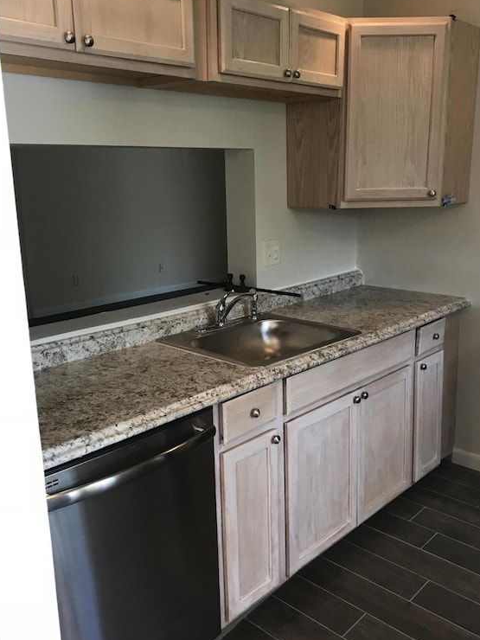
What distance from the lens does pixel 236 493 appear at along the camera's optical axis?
1852 mm

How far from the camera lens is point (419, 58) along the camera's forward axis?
2.48m

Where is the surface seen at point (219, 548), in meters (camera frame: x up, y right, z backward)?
(-0.69, -0.06, -1.83)

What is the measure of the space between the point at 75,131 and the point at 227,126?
716mm

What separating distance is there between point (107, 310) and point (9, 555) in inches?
53.3

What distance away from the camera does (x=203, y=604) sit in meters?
1.80

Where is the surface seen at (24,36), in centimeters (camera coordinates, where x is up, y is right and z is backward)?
(71, -54, -150)

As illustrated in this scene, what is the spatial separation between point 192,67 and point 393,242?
63.5 inches

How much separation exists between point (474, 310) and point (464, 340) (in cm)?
17

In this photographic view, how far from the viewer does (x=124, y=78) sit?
2.00 metres

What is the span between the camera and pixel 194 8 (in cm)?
188

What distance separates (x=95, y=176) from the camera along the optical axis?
4.68m

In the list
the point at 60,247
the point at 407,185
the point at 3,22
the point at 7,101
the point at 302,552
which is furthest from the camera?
the point at 60,247

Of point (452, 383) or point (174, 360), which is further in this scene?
point (452, 383)

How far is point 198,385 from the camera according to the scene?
1747 millimetres

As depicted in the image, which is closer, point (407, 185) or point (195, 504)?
point (195, 504)

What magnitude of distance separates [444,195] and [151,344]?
1442 mm

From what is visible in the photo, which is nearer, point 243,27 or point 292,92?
point 243,27

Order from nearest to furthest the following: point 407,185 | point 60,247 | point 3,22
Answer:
point 3,22 → point 407,185 → point 60,247

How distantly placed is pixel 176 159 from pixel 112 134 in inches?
103

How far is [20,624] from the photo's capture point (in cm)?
112

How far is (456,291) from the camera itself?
9.71 feet

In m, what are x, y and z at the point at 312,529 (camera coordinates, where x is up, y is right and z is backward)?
(-0.76, 0.26, -2.18)
